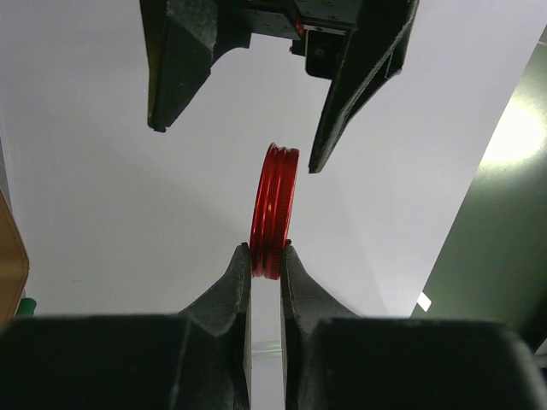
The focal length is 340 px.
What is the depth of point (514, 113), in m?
1.045
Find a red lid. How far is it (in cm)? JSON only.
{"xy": [278, 177], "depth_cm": 13.6}
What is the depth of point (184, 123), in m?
0.565
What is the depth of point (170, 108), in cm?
17.9
